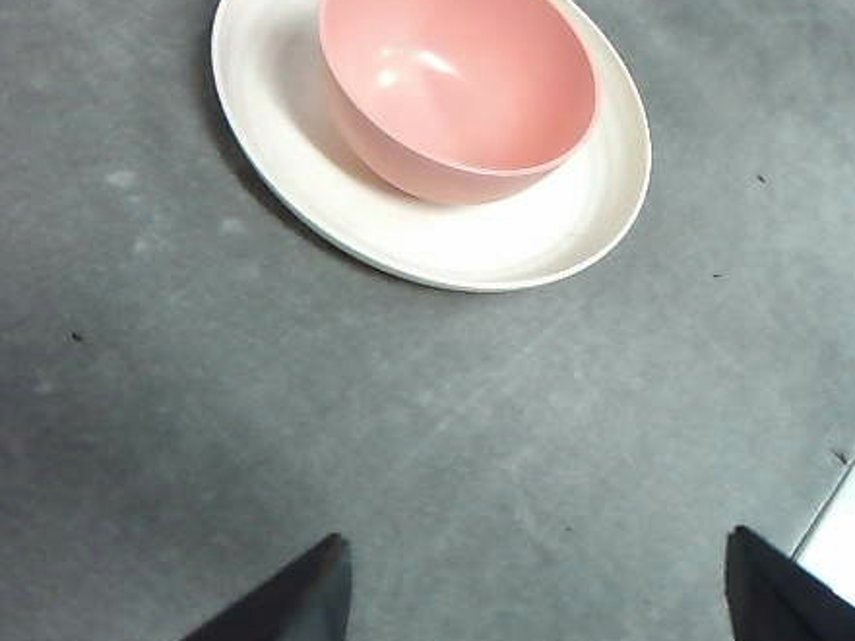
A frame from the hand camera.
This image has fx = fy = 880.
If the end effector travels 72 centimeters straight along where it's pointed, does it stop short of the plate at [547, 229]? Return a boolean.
false
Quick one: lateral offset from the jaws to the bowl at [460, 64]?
It's 4.0 centimeters left.
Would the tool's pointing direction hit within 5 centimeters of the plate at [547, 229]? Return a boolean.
true
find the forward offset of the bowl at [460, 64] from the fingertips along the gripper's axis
33.3 centimeters forward.
